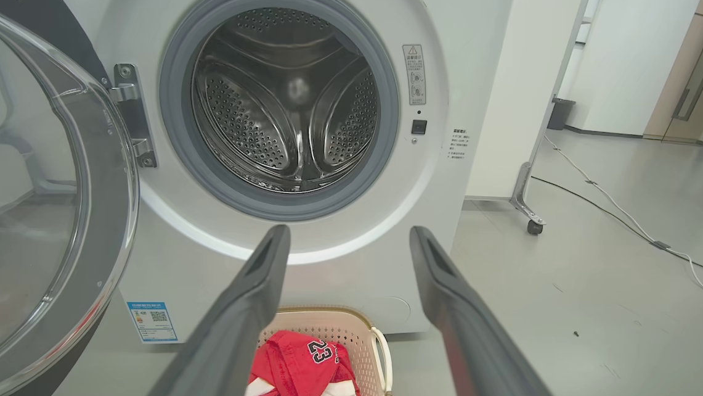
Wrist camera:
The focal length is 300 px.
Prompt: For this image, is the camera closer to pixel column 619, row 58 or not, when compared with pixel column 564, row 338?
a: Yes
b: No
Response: b

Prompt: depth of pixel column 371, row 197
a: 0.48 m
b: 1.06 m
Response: a

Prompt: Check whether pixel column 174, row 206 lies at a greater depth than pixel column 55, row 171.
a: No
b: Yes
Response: b

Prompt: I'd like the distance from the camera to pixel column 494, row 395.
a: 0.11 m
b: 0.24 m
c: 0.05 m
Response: c

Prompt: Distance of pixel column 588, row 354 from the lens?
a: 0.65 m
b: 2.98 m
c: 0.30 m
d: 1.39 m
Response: a

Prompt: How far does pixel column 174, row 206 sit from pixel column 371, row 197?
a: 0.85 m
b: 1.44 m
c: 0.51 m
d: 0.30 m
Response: d

